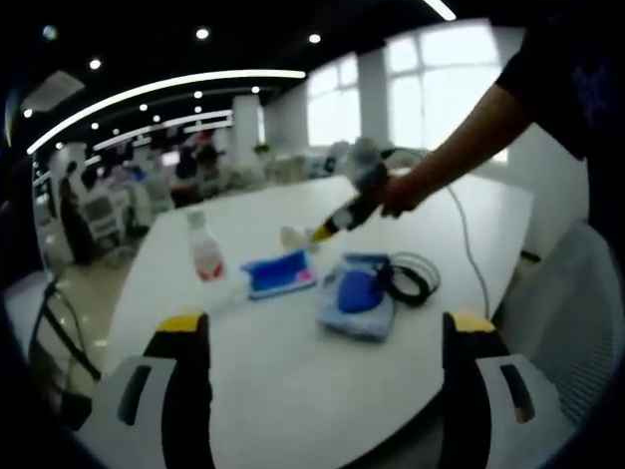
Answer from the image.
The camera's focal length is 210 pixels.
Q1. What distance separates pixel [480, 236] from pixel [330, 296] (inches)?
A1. About 20.1 in.

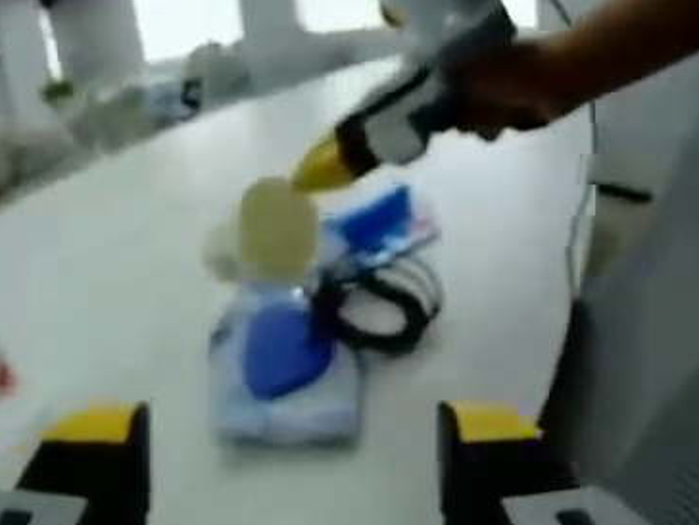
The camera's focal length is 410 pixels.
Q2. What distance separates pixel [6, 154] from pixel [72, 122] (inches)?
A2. About 45.7 in.

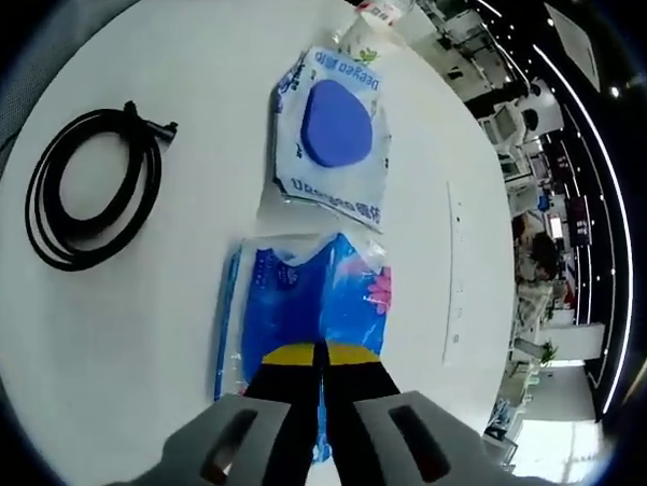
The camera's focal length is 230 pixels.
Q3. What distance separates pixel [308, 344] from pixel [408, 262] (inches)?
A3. About 7.0 in.

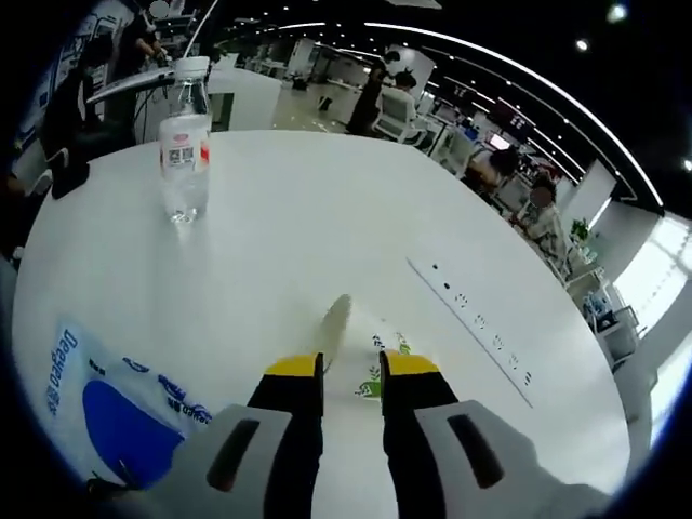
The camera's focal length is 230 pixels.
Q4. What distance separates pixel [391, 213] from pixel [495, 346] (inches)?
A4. About 10.5 in.

